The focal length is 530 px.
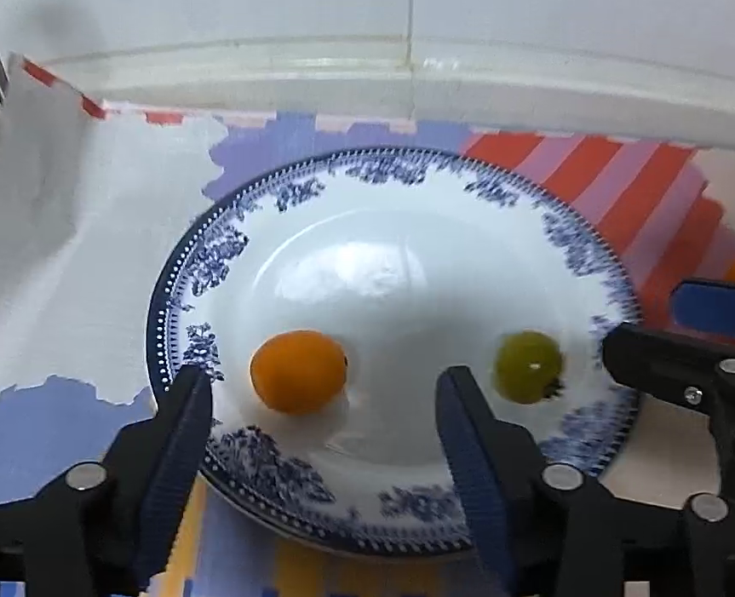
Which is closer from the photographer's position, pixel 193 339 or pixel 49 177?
pixel 193 339

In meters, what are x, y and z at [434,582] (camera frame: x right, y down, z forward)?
(0.024, 0.096, 0.158)

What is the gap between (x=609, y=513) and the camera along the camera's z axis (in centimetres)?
7.2

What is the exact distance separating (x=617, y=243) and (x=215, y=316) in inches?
8.29

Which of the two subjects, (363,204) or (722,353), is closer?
(722,353)

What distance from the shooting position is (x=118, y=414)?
193 millimetres

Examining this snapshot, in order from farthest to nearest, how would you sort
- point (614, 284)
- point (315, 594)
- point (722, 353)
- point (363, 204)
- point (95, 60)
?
point (95, 60) > point (363, 204) > point (614, 284) > point (315, 594) > point (722, 353)

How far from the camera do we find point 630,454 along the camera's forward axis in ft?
0.610

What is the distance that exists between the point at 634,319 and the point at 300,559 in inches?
6.66

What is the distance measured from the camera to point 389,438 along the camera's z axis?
190 mm

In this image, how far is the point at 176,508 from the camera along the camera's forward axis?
0.291 ft

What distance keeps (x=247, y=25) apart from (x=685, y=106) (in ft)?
0.976

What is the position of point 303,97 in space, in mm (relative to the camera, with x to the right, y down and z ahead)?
(-38, -123, 303)

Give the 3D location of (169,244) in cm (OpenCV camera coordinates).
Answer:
(-10.4, -2.7, 26.1)

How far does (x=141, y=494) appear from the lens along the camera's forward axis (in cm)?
7.6

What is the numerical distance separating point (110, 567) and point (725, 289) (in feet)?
0.594

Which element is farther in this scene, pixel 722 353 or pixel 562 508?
pixel 722 353

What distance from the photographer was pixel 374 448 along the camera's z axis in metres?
0.187

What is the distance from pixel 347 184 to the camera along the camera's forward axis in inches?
10.86

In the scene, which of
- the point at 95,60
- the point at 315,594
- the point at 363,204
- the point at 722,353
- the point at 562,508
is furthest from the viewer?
the point at 95,60

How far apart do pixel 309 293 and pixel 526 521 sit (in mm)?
170

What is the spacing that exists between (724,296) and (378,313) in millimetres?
141

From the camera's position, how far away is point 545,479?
0.265 ft
